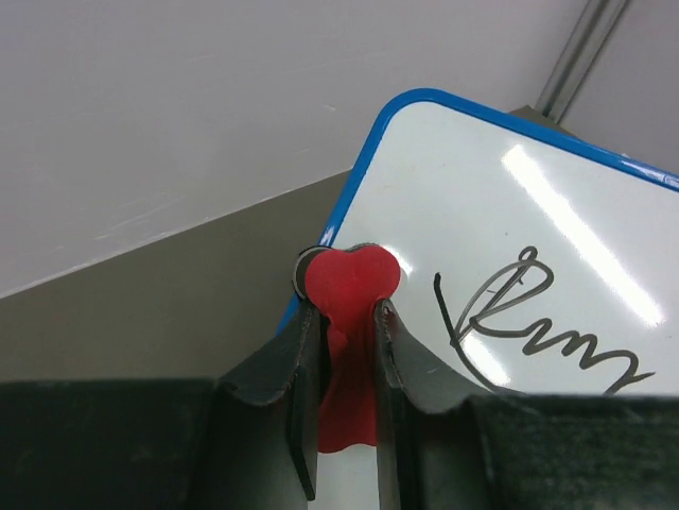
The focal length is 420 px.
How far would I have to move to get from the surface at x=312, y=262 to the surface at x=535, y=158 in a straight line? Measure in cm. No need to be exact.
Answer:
Around 10 cm.
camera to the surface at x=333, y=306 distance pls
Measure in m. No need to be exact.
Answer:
0.13 m from the camera.
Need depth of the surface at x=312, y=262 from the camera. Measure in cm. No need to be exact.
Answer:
Close to 13 cm.
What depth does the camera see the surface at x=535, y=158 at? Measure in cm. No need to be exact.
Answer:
It's roughly 17 cm from the lens.
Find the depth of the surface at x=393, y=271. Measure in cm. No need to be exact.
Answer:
About 13 cm.
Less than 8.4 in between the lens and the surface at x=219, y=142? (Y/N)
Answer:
N
